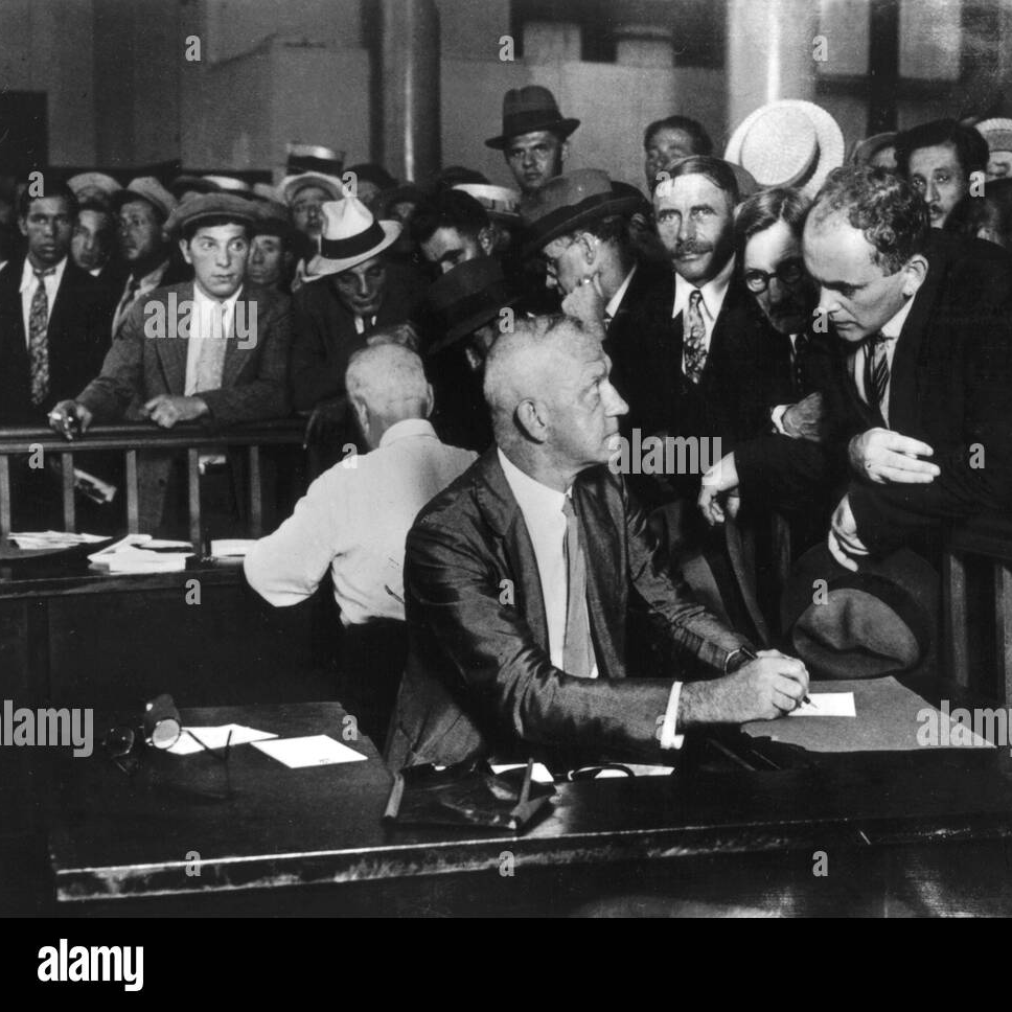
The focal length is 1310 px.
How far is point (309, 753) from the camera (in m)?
2.482
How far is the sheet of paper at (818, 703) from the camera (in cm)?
280.5
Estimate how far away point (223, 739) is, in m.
2.570
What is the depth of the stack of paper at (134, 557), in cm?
396.5
